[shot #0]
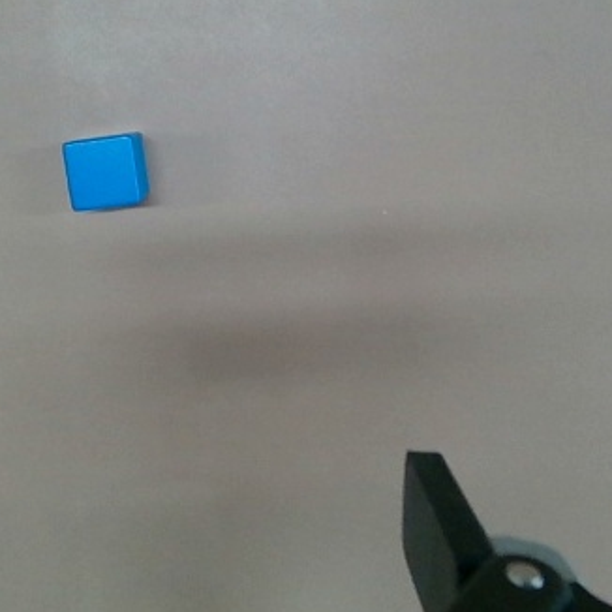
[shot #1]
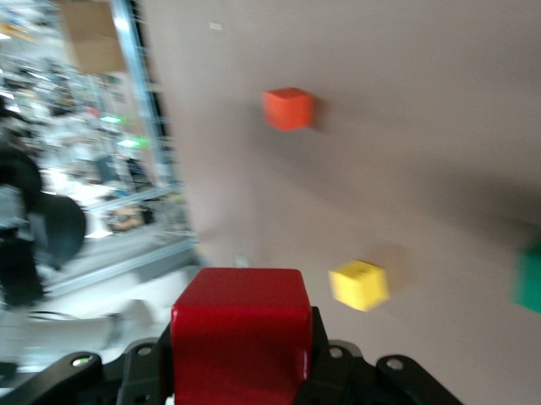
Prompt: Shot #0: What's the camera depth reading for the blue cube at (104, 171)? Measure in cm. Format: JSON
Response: {"answer_cm": 52}

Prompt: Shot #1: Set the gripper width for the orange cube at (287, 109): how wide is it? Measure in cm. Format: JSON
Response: {"answer_cm": 8}

